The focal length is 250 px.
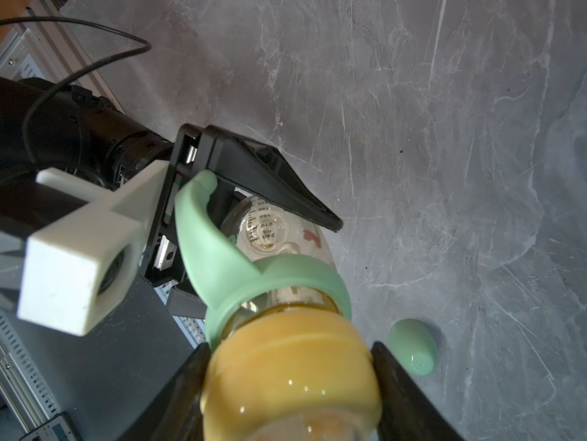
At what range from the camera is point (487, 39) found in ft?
1.033

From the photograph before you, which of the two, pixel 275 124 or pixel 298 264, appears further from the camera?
pixel 275 124

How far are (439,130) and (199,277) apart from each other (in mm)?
360

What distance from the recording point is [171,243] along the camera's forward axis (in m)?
0.156

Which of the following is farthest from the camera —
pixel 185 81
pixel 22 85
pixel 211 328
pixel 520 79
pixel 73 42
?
pixel 73 42

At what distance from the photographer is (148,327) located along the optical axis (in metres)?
0.447

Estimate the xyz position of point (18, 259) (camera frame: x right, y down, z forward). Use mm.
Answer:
(-81, 11, 72)

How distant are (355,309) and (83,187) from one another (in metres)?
0.359

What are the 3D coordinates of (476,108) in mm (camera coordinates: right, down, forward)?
(241, -137, 324)

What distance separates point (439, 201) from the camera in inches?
13.48

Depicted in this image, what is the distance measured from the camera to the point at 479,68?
31.9 cm

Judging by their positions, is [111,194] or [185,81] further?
[185,81]

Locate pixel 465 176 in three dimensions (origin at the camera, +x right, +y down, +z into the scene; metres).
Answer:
(0.232, -0.056, 0.334)

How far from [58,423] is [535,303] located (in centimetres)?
84.9

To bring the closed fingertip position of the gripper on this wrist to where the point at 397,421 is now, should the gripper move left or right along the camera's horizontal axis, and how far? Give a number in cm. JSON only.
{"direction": "right", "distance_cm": 3.0}

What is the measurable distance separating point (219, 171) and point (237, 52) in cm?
32.8

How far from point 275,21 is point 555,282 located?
0.509m

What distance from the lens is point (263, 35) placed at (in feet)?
1.193

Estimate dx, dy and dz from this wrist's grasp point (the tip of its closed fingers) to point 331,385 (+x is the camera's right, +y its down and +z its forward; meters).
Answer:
(0.010, -0.008, -0.029)

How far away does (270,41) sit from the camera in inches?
14.28

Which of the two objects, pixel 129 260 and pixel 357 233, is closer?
pixel 129 260

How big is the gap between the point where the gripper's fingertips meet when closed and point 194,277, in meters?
0.048

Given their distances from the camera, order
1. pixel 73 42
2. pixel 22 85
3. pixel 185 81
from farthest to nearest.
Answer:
pixel 73 42 → pixel 185 81 → pixel 22 85

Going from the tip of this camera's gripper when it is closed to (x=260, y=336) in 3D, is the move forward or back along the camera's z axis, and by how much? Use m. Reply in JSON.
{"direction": "back", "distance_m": 0.022}

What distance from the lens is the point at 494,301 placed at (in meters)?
0.342

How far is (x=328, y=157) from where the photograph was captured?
36.3 centimetres

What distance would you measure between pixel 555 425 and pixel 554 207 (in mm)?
276
